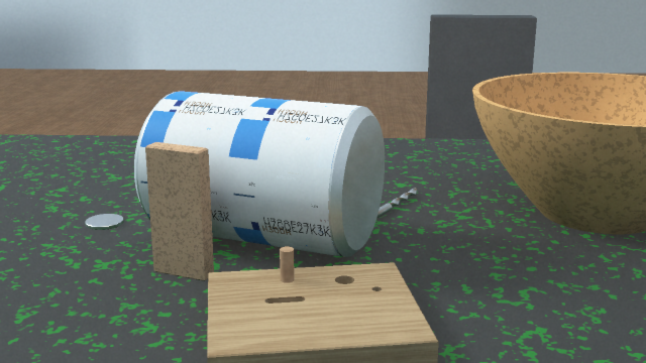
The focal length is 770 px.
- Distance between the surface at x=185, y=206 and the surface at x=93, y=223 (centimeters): 9.8
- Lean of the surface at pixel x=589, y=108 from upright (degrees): 27
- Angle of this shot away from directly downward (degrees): 72
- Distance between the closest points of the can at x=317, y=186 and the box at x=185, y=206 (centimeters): 1.3
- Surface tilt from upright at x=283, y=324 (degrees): 90
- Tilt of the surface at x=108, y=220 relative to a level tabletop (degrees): 1
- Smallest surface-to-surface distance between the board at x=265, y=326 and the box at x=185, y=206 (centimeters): 1.3
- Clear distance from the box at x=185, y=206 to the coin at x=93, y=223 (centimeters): 6.2
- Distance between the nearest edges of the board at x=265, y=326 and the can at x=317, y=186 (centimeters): 1.3
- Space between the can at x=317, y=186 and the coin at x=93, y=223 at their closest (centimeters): 2.7
